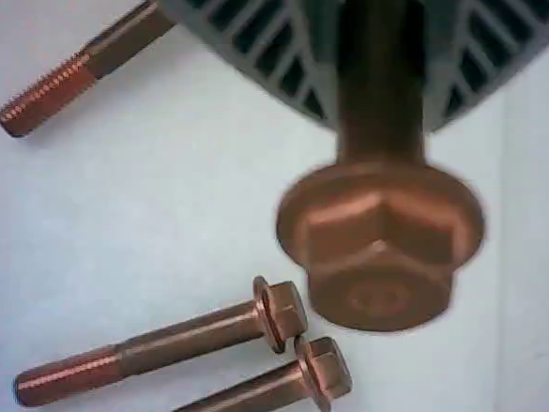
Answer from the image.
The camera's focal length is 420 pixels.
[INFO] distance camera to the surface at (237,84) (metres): 0.266
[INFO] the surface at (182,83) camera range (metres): 0.269
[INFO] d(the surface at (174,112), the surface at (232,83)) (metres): 0.041
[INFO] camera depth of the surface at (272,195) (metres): 0.269
